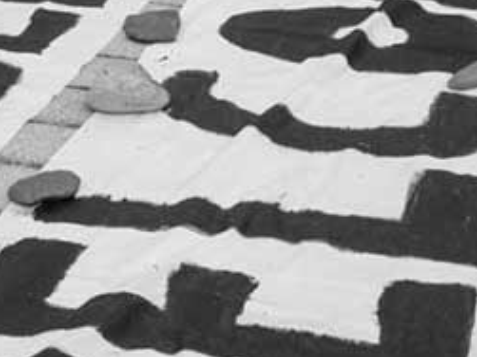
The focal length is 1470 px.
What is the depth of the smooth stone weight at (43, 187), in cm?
293.2
